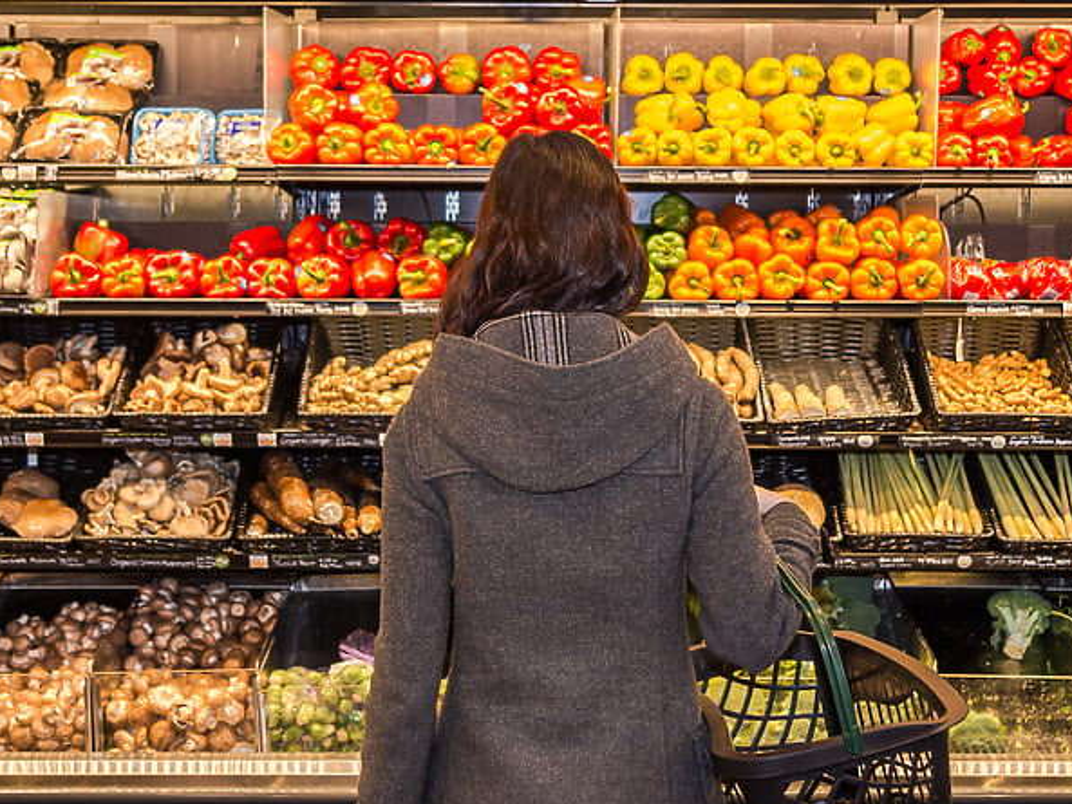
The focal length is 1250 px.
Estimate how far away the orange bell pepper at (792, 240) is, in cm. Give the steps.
Opposite edges: (795, 214), (796, 262)
Real span ≈ 15.1 cm
Apparent span = √((796 − 795)² + (262 − 214)²) = 48 px
Depth = focal length × real span / apparent span = 1250 × 15.1 / 48 = 393.2 cm
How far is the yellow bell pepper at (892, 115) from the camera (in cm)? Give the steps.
Opposite edges: (865, 115), (918, 115)
Real span ≈ 16.0 cm
Apparent span = 918 − 865 = 53 px
Depth = focal length × real span / apparent span = 1250 × 16.0 / 53 = 377.4 cm
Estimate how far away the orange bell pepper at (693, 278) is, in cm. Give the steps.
Opposite edges: (668, 284), (712, 284)
Real span ≈ 13.6 cm
Apparent span = 712 − 668 = 44 px
Depth = focal length × real span / apparent span = 1250 × 13.6 / 44 = 386.4 cm
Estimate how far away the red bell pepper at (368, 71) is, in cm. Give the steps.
Opposite edges: (340, 68), (391, 68)
Real span ≈ 15.6 cm
Apparent span = 391 − 340 = 51 px
Depth = focal length × real span / apparent span = 1250 × 15.6 / 51 = 382.4 cm
